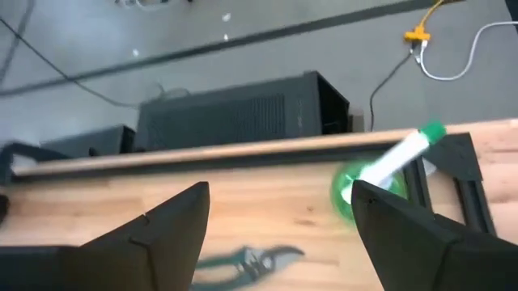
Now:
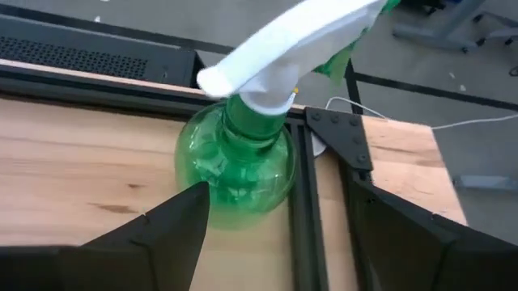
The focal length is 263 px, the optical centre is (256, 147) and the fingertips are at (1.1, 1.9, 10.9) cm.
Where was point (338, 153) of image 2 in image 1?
[447, 171]
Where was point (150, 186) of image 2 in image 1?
[318, 208]
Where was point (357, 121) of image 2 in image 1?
[464, 141]
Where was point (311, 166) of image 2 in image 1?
[423, 183]
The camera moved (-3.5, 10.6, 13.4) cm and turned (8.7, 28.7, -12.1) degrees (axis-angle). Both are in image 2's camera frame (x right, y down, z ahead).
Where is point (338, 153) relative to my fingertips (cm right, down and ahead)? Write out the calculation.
Match in image 1: (447, 171)
Lens distortion: small
Without the rotation = (447, 171) rotated by (-8.7, -28.7, 12.1) degrees = (282, 226)
Shift in y = 226 - 153 = 73 px
Pixels from centre = 226 - 147 = 79 px
Depth = (focal length × move down - pixels from centre × move ahead) / shift = (263 × 10.6 - 79 × 13.4) / 73 = (2787.8 - 1058.6) / 73 = 1729.2 / 73 = 23.7 cm
Right of the camera = (x - centre x) × depth / focal length = (338 - 256) × 23.7 / 263 = 7.4 cm
Down from the camera = (y - centre y) × depth / focal length = (153 - 147) × 23.7 / 263 = 0.5 cm
From the fingertips = (right, down, depth) - fingertips = (7.4, 0.5, 23.7) - (1.1, 1.9, 10.9) = (6.3, -1.4, 12.8) cm
Would the fingertips close on that exact spot? no
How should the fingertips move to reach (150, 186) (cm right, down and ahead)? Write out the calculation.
Match in image 1: (318, 208)
Lens distortion: small
Without the rotation = (318, 208) rotated by (-8.7, -28.7, 12.1) degrees = (164, 252)
Shift in y = 252 - 186 = 66 px
Pixels from centre = 252 - 147 = 105 px
Depth = (focal length × move down - pixels from centre × move ahead) / shift = (263 × 10.6 - 105 × 13.4) / 66 = (2787.8 - 1407) / 66 = 1380.8 / 66 = 20.9 cm
Right of the camera = (x - centre x) × depth / focal length = (150 - 256) × 20.9 / 263 = -8.4 cm
Down from the camera = (y - centre y) × depth / focal length = (186 - 147) × 20.9 / 263 = 3.1 cm
From the fingertips = (right, down, depth) - fingertips = (-8.4, 3.1, 20.9) - (1.1, 1.9, 10.9) = (-9.5, 1.2, 10.0) cm
Would the fingertips close on that exact spot? no
